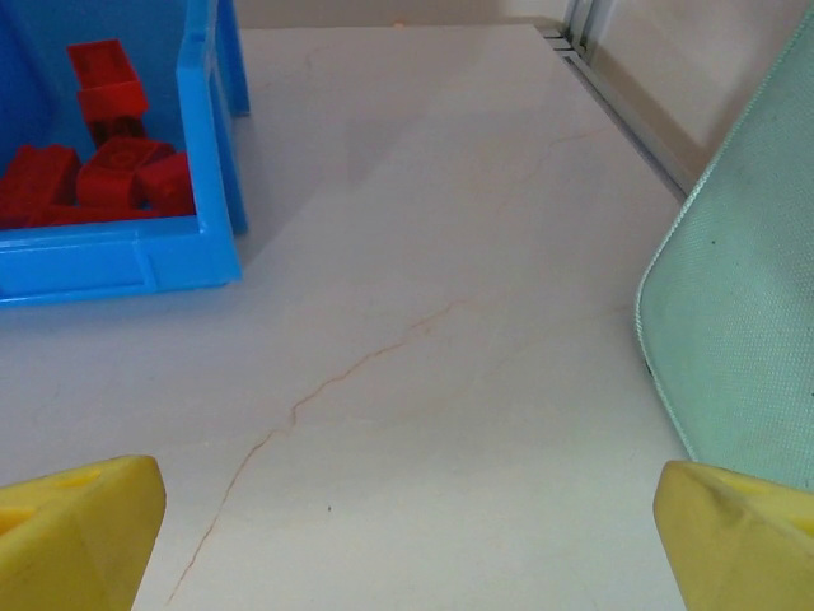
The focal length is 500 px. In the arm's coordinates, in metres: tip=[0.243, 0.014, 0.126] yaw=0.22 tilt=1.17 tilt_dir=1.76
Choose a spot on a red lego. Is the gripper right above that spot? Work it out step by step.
Red lego: at (106, 185)
Spot straight below the gripper: (387, 600)
Error right in the image: about -0.169 m
Error up in the image: about 0.200 m
Image right, in the arm's axes = (cos(yaw), sin(yaw)) = (cos(0.22), sin(0.22)) = (0.976, 0.218)
Image up, in the arm's axes = (-sin(yaw), cos(yaw)) = (-0.218, 0.976)
Move = error right * image right + error up * image up = -0.169 * (0.976, 0.218) + 0.200 * (-0.218, 0.976) = (-0.209, 0.158) m
New position = tip + move = (0.243, 0.014) + (-0.209, 0.158) = (0.034, 0.172) m
Distance to move = sqrt((-0.209)^2 + 0.158^2) = 0.262 m
Lined up (within 0.02 m)? 0.262 >= 0.02, so no
